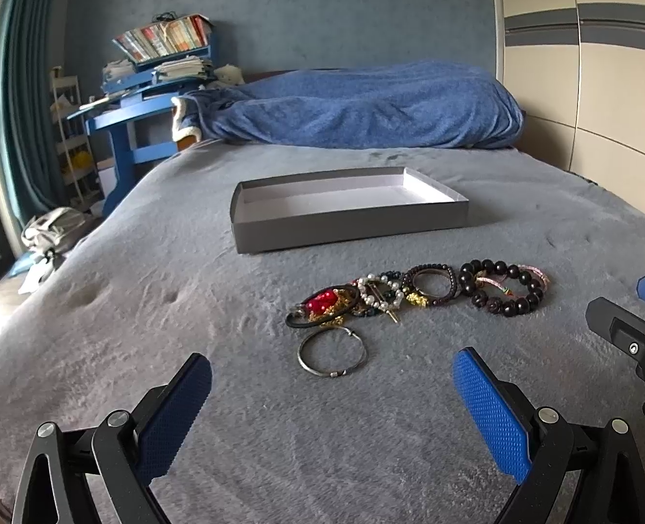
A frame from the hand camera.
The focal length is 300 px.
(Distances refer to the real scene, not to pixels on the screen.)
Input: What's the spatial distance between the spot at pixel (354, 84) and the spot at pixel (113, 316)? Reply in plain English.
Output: The 3D distance between the spot at pixel (354, 84) and the spot at pixel (113, 316) comes to 1249mm.
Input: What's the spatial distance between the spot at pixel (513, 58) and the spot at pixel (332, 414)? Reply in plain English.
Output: The 3D distance between the spot at pixel (513, 58) and the spot at pixel (332, 414) comes to 2361mm.
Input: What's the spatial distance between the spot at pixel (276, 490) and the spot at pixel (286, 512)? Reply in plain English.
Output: The 3D distance between the spot at pixel (276, 490) and the spot at pixel (286, 512) comes to 13mm.
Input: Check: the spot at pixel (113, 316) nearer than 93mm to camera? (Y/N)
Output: N
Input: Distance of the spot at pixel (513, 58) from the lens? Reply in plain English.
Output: The camera is separated from the spot at pixel (513, 58) by 1401mm.
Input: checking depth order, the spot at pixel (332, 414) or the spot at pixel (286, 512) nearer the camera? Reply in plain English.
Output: Of the spot at pixel (332, 414) and the spot at pixel (286, 512), nearest the camera position is the spot at pixel (286, 512).
